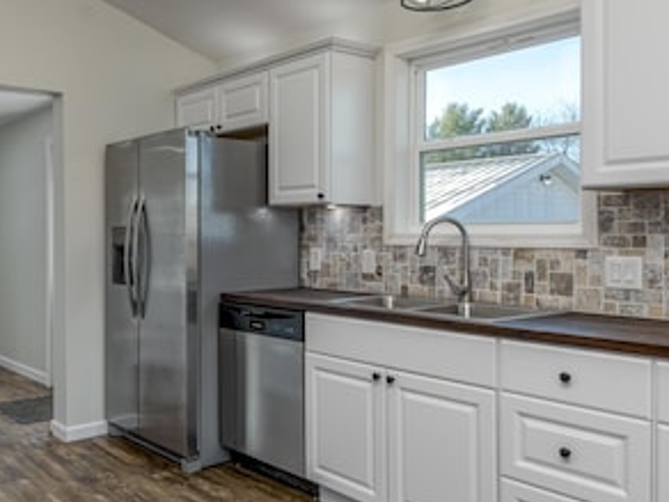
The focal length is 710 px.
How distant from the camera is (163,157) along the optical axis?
361 centimetres

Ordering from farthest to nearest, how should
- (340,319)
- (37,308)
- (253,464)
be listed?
(37,308) → (253,464) → (340,319)

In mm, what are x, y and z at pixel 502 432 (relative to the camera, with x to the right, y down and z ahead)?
(541, 610, 2608)

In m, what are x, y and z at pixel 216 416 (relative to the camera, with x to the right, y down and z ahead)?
(-0.63, 0.86, 3.71)

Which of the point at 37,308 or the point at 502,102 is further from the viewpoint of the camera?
the point at 37,308

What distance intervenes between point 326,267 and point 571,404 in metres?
1.72

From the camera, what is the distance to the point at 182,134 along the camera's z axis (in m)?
3.47

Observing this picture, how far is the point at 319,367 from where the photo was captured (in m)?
3.21

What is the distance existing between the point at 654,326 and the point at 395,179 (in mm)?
1387

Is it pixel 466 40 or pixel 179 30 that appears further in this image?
pixel 179 30

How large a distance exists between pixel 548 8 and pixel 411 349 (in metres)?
1.47

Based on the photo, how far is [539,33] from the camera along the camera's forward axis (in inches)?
127

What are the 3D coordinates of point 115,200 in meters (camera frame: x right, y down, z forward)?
(-1.27, -0.29, 3.98)

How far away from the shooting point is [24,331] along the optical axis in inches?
222

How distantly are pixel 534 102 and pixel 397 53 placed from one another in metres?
0.70

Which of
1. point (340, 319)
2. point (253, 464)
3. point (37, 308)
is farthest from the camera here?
point (37, 308)

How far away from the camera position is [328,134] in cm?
350

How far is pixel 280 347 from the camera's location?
3396 millimetres

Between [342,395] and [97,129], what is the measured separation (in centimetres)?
218

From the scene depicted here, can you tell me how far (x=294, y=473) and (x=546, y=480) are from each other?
48.9 inches

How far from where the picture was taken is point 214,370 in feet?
12.1

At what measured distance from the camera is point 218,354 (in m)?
3.69

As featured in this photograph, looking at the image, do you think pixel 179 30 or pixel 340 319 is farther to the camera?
pixel 179 30
